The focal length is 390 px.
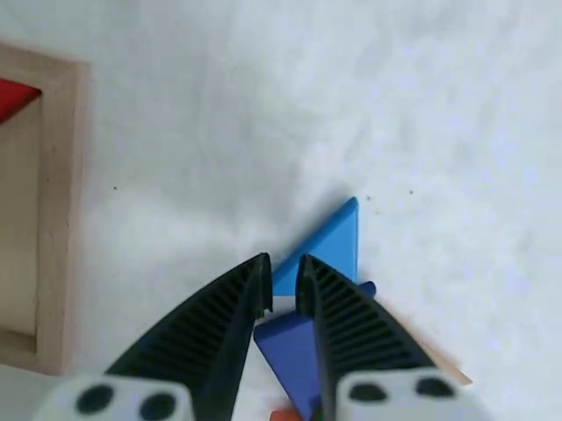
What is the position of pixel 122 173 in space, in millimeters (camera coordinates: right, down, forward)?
(-55, -12, 131)

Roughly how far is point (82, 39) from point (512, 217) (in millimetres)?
144

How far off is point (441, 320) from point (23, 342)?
0.520ft

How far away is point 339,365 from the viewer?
0.083 m

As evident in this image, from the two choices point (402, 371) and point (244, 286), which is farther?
point (244, 286)

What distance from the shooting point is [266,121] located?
12.3 cm

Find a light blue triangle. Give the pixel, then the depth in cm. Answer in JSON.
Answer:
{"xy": [329, 241], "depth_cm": 12.7}

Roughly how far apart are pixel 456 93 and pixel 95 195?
0.392 ft

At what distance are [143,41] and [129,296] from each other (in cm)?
8.9

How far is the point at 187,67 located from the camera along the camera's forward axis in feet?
0.387

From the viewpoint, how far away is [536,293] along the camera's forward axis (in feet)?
0.462

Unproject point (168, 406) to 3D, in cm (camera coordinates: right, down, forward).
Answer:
(-2.2, 3.5, 7.0)

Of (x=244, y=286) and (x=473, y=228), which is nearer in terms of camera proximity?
(x=244, y=286)

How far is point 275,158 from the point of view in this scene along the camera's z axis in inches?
4.99

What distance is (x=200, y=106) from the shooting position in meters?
0.122

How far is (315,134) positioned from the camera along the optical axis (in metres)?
0.123

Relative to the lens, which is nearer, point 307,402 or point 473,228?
point 473,228

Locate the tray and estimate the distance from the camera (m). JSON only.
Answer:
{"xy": [66, 220], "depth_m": 0.131}

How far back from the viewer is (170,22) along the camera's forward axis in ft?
0.373
